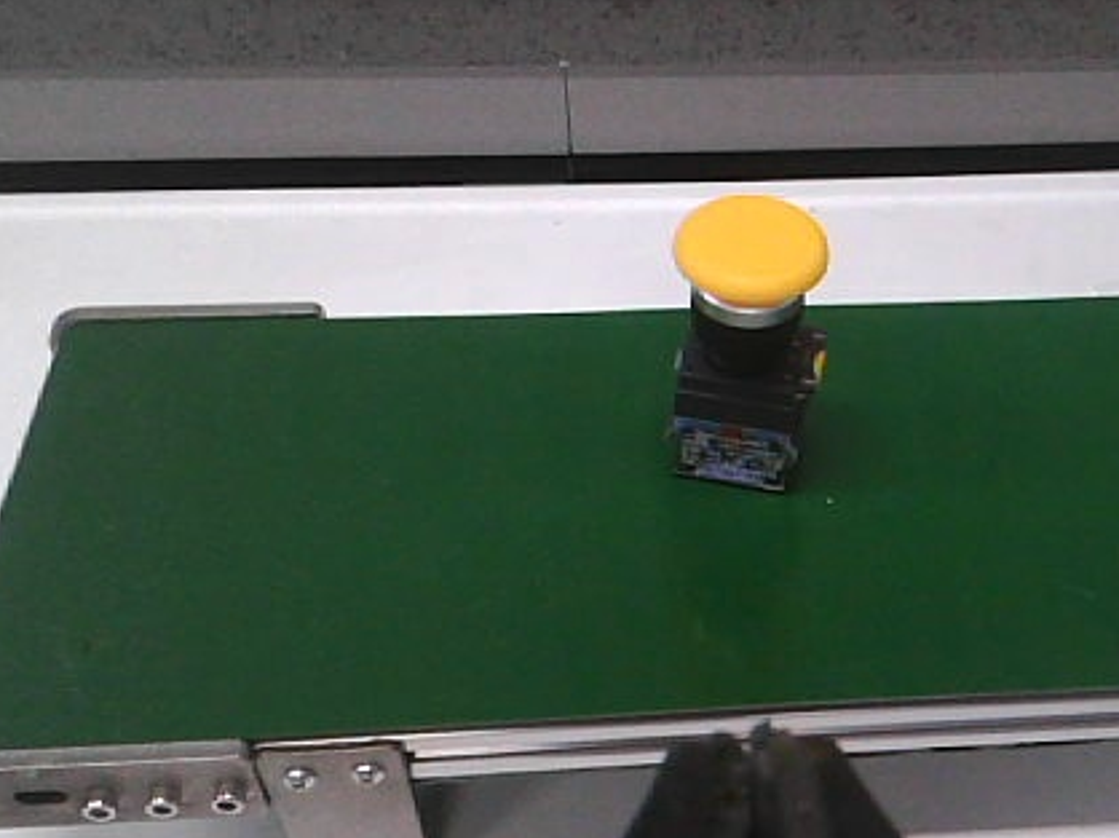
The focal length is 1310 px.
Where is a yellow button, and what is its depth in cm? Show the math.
Pixel: (750, 250)
Endpoints: (675, 251), (828, 251)
Apparent size = 828 − 675 = 153 px
Real size ≈ 3.7 cm
Distance from the camera = focal length × real size / apparent size = 1310 × 3.7 / 153 = 31.7 cm
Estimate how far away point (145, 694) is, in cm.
31.7
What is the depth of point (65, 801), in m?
0.309
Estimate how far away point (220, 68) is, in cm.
52.2
